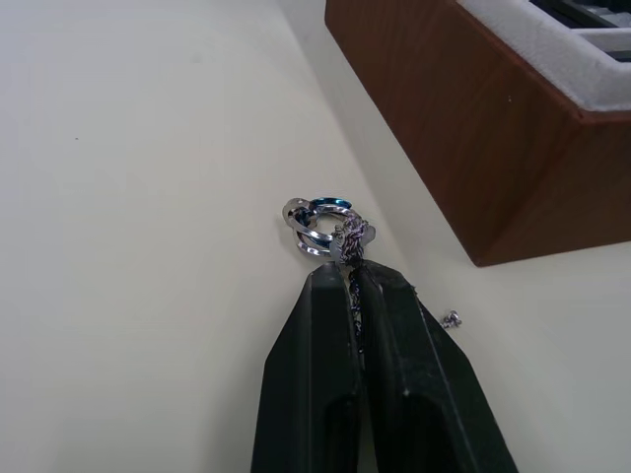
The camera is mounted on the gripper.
- How far away does the spot at (566, 282) sit from the point where this was shot? I need it in centimetres. Digits only.
= 10.8
- Please determine how far apart the spot at (542, 430) and the spot at (616, 251) are. I need it in centimetres. Digits only.
= 6.6
- What distance is the spot at (542, 430) from the camera at? I need it in centimetres. Digits only.
= 8.2
- does the camera sit more than 7 cm from the spot at (544, 200)
= yep
- Could you check if the spot at (211, 323) is closer to the camera than 4.1 cm?
= nope
- Next: the spot at (531, 360) or the spot at (468, 215), which is closer to the camera?
= spot at (531, 360)
